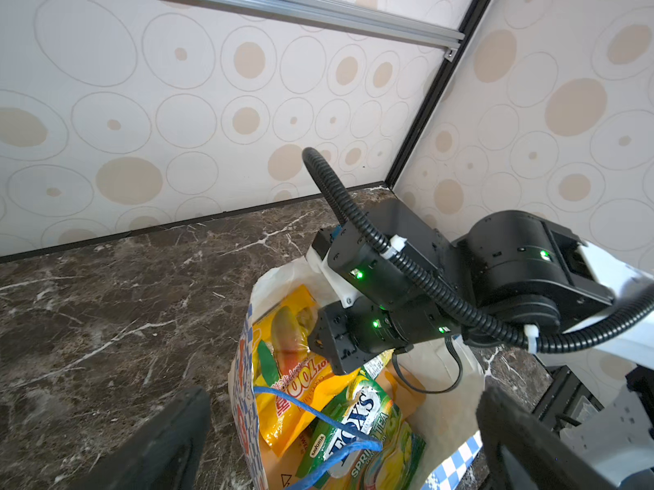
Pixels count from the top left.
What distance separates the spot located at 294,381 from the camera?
Somewhere near 341 millimeters.
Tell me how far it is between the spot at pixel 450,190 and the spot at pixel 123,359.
Approximately 872 millimeters.
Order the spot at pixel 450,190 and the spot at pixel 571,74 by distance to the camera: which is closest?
Should be the spot at pixel 571,74.
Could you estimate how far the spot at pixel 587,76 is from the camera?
Looks like 532 millimeters.
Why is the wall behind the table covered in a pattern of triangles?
The pattern on the wall is made of circles and ovals, not triangles.
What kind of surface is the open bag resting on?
It is resting on a dark brown marble-patterned surface with pale veins.
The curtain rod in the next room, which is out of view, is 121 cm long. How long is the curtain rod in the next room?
The curtain rod in the next room is 121 cm long.
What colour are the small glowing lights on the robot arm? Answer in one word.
Green
